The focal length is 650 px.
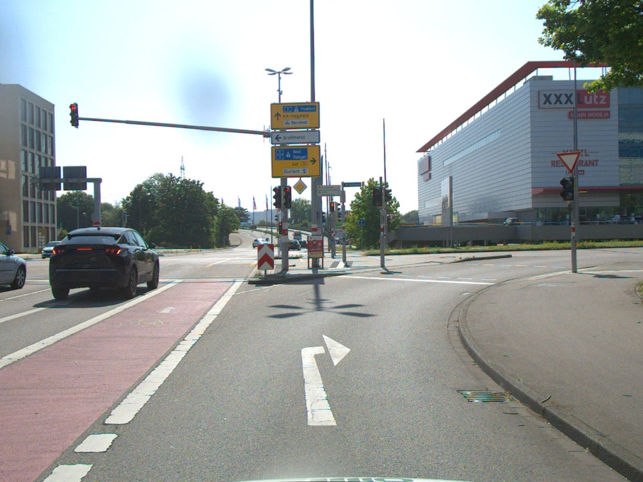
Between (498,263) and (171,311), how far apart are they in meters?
17.0

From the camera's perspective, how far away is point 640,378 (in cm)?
650

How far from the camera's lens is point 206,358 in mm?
8333

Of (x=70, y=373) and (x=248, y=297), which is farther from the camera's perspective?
(x=248, y=297)

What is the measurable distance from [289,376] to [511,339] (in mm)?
3445

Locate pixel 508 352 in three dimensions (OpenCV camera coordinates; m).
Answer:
(2.37, 1.34, 8.24)

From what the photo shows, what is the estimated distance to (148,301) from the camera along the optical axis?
15.4m

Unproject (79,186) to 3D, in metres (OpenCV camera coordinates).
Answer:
(-18.95, -4.05, 50.95)

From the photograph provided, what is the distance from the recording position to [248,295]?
16.6 metres

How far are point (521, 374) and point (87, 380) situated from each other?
4664 millimetres

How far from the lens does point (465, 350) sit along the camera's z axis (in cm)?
888

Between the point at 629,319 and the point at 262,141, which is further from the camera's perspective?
the point at 262,141

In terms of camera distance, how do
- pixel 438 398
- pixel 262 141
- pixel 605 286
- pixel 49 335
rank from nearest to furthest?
1. pixel 438 398
2. pixel 49 335
3. pixel 605 286
4. pixel 262 141

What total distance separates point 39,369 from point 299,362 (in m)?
3.05

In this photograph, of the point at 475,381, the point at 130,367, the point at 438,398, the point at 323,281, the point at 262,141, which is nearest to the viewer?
the point at 438,398

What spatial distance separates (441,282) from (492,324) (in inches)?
367

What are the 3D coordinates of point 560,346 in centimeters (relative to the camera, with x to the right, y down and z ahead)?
(305, 128, 827)

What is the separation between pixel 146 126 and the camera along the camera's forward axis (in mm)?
25493

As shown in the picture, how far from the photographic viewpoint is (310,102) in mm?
27231

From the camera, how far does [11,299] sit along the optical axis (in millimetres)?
16025

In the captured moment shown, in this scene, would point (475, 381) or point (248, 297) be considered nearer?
point (475, 381)

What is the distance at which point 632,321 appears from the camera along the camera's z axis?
32.8ft

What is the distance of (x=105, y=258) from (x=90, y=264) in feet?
1.13
